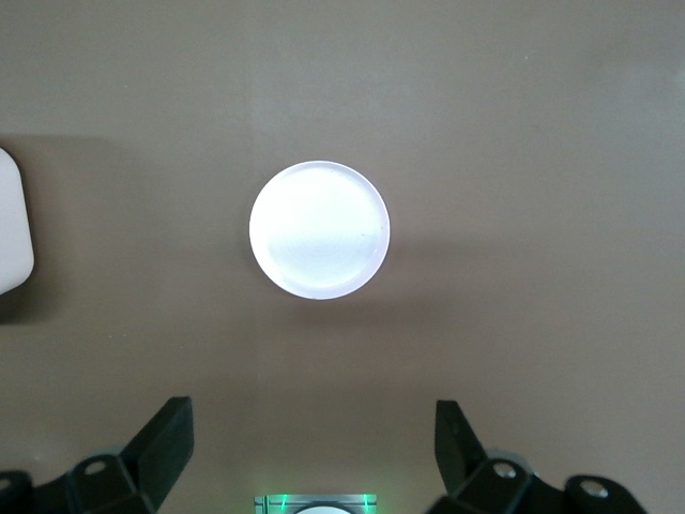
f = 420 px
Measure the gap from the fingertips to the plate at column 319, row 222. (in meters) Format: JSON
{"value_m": 0.412}
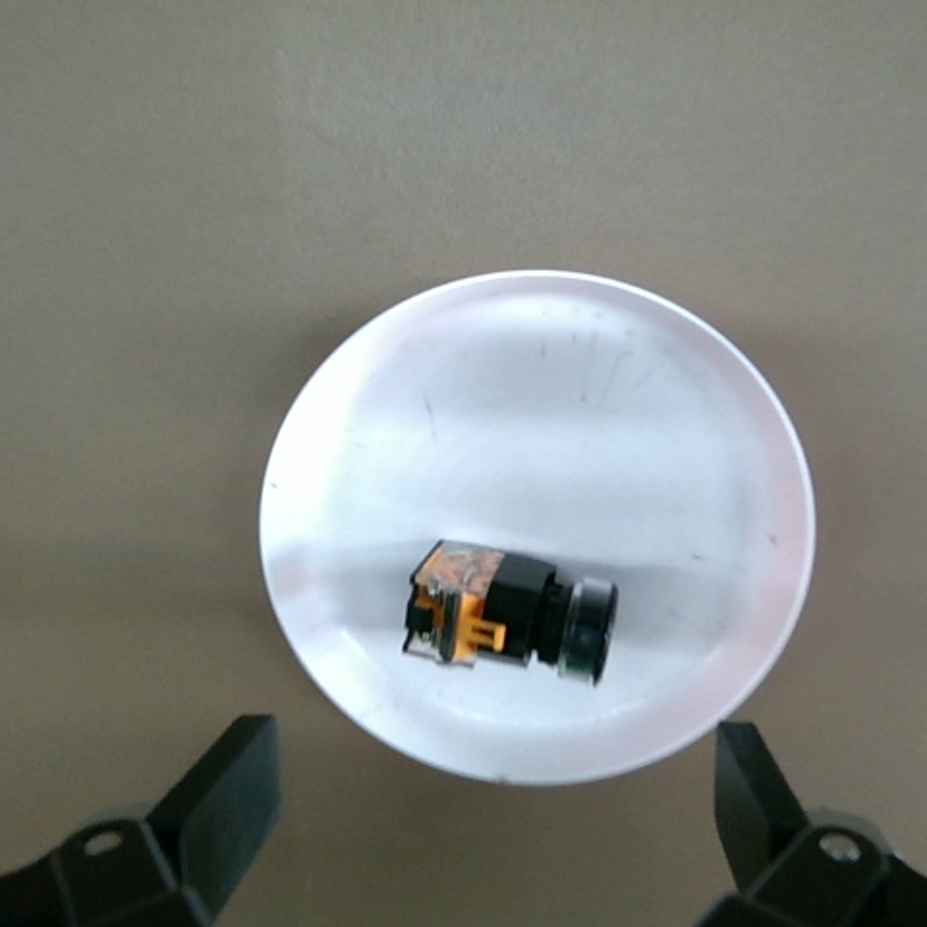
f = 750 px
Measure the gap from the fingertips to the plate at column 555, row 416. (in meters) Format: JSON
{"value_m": 0.121}
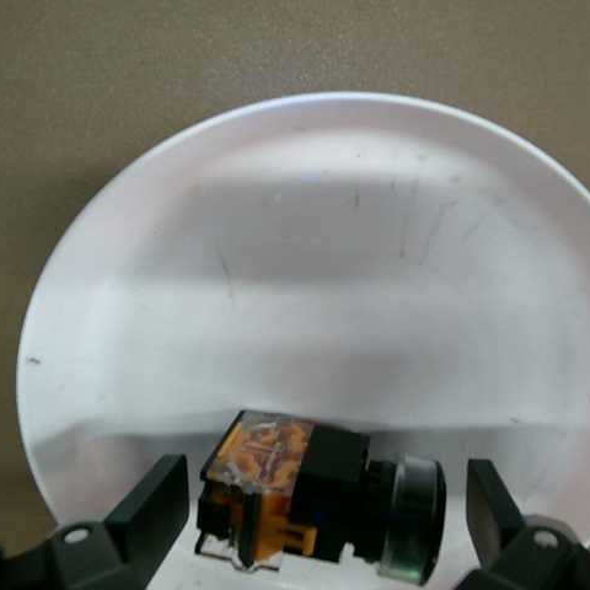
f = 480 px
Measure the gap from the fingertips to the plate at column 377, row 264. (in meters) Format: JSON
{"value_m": 0.074}
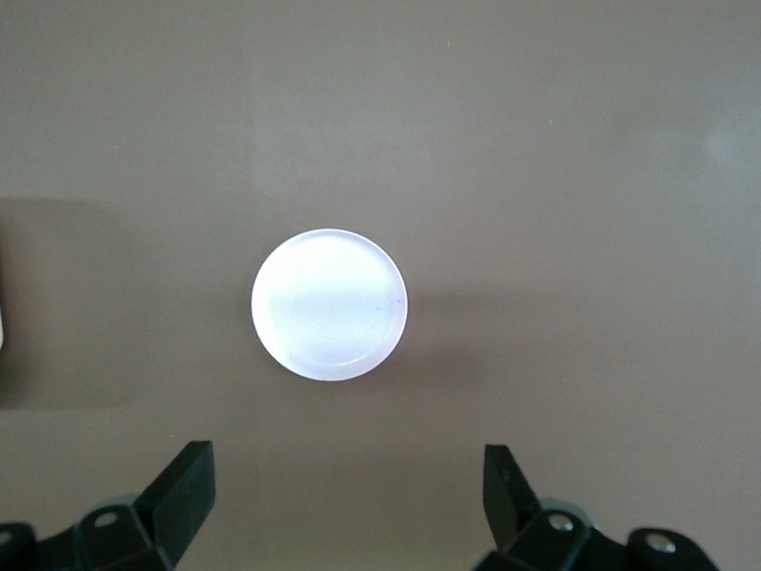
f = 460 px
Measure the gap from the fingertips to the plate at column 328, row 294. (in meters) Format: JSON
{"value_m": 0.406}
